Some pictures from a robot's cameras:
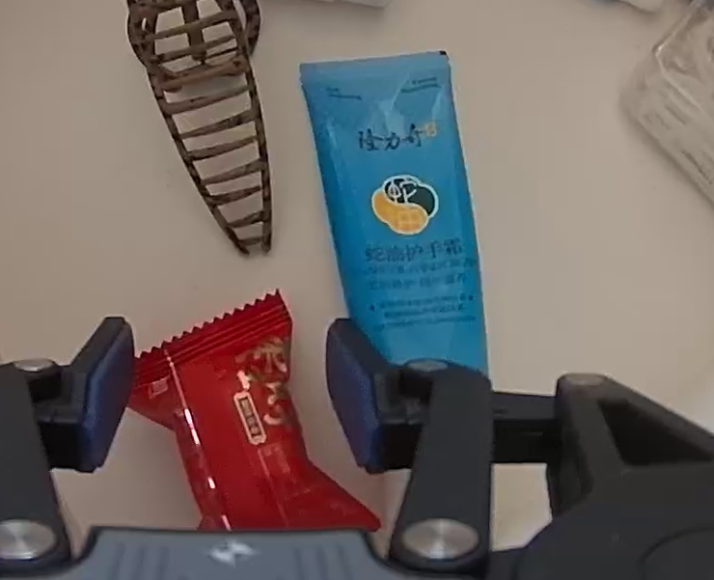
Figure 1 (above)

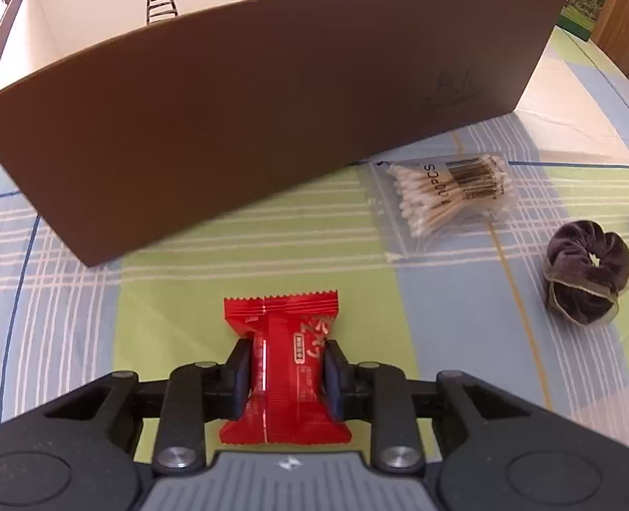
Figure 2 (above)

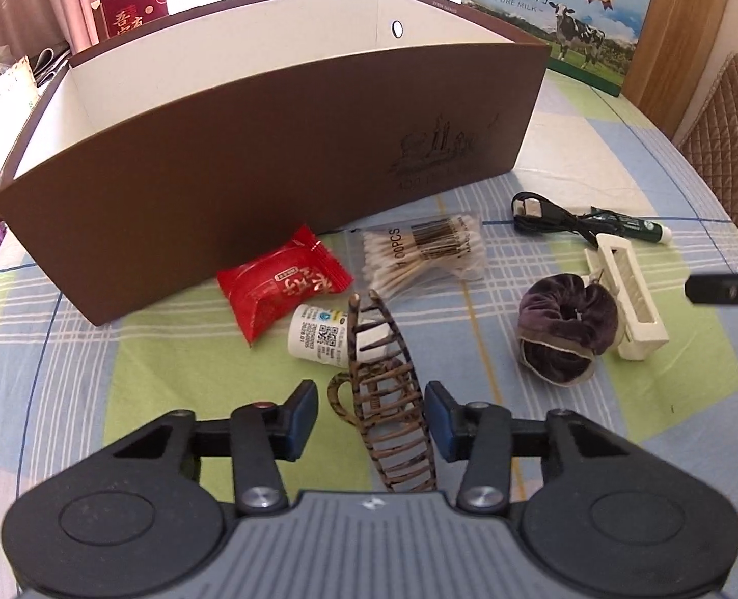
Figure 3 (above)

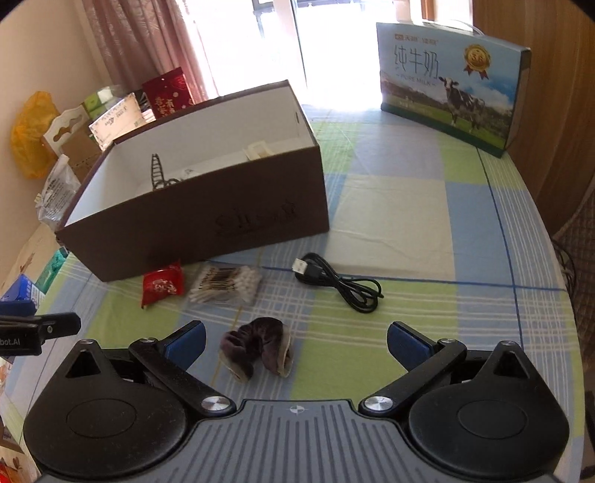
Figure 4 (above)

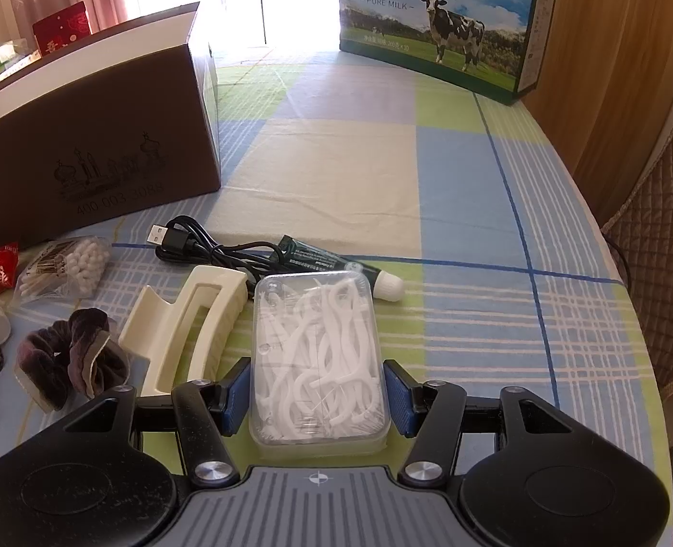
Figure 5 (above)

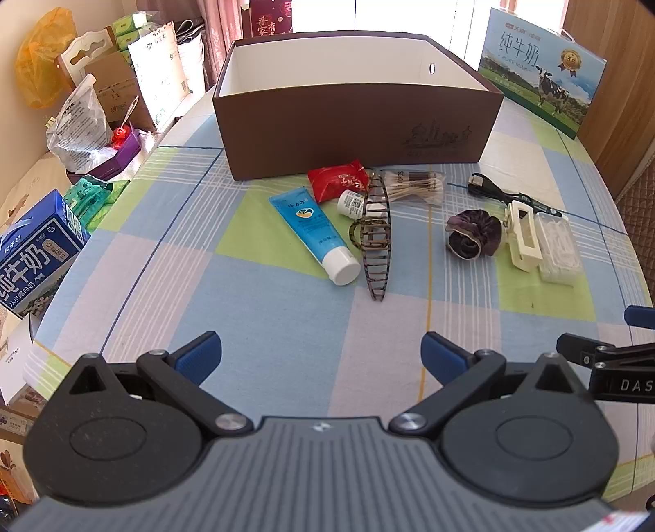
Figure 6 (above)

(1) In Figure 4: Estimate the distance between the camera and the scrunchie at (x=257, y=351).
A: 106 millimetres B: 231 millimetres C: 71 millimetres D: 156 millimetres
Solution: B
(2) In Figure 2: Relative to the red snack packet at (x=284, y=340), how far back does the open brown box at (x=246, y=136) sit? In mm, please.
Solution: 23 millimetres
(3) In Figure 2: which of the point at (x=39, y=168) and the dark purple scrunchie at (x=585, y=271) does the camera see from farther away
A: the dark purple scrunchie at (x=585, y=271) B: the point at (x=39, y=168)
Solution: A
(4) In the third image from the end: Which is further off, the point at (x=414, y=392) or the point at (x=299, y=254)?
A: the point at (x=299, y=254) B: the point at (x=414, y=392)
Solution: A
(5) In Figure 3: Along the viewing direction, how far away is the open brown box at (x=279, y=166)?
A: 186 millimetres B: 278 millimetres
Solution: A
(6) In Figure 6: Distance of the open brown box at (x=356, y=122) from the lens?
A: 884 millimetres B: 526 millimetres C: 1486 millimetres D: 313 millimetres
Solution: D
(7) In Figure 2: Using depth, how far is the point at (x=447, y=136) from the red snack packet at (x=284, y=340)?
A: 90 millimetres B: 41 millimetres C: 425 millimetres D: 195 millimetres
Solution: D
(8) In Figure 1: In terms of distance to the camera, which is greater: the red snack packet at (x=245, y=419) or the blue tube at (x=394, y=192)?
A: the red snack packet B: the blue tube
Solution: B
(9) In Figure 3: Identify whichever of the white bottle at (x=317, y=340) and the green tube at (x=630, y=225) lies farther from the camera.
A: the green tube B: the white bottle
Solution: A
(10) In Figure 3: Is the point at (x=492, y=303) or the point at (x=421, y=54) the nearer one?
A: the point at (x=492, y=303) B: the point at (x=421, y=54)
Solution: B
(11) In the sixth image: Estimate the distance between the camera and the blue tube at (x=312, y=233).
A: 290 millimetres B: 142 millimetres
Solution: A
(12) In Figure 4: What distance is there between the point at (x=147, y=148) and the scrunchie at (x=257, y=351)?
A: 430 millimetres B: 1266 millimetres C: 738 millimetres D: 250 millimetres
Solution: A
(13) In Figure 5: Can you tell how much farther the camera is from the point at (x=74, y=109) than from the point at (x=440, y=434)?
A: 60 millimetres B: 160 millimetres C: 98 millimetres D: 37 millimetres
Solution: C
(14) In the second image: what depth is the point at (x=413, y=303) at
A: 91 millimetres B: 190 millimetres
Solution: B
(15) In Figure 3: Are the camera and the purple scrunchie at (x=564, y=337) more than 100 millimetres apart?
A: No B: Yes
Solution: B
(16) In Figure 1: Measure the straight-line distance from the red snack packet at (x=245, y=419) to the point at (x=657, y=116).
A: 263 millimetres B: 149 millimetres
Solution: B
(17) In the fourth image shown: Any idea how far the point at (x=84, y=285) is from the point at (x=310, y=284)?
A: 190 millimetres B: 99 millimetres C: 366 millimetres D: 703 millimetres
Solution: C
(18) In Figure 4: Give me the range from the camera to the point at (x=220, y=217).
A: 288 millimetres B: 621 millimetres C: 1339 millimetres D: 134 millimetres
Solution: A
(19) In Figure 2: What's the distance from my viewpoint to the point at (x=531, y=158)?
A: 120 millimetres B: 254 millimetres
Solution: B
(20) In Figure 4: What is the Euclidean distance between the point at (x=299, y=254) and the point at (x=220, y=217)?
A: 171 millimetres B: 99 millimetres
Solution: B
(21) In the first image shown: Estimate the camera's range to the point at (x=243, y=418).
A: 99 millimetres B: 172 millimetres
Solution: B
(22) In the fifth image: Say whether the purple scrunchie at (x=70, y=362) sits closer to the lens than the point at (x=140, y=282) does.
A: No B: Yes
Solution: B
